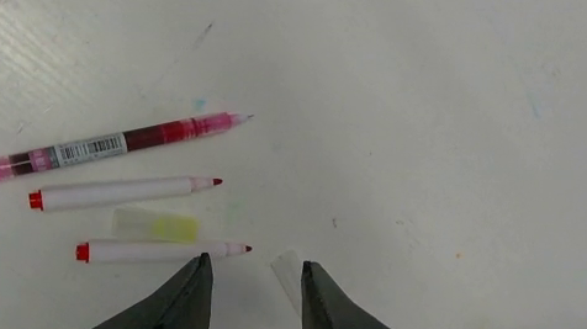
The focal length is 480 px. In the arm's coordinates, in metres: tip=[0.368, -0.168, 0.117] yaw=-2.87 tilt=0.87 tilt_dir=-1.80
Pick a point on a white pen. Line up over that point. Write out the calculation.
White pen: pixel (114, 191)
Where the gripper would land: (162, 220)
Error right in the image ≈ -0.023 m
Error up in the image ≈ 0.015 m
Image right, in the arm's axes = (cos(yaw), sin(yaw)) = (cos(-2.87), sin(-2.87)) = (-0.963, -0.268)
Image up, in the arm's axes = (-sin(yaw), cos(yaw)) = (0.268, -0.963)
Move = error right × image right + error up × image up = -0.023 × (-0.963, -0.268) + 0.015 × (0.268, -0.963) = (0.026, -0.008) m
Target = tip + move = (0.368, -0.168) + (0.026, -0.008) = (0.394, -0.176) m
Distance to move = √(0.026² + (-0.008)²) = 0.027 m
Lined up before the move (within 0.02 m)? 0.027 ≥ 0.02, so no
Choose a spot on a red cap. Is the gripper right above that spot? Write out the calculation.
Red cap: pixel (82, 253)
Where the gripper would land: (162, 220)
Error right in the image ≈ -0.039 m
Error up in the image ≈ -0.013 m
Image right, in the arm's axes = (cos(yaw), sin(yaw)) = (cos(-2.87), sin(-2.87)) = (-0.963, -0.268)
Image up, in the arm's axes = (-sin(yaw), cos(yaw)) = (0.268, -0.963)
Move = error right × image right + error up × image up = -0.039 × (-0.963, -0.268) + (-0.013) × (0.268, -0.963) = (0.034, 0.023) m
Target = tip + move = (0.368, -0.168) + (0.034, 0.023) = (0.402, -0.145) m
Distance to move = √(0.034² + 0.023²) = 0.041 m
Lined up (within 0.02 m)? 0.041 ≥ 0.02, so no
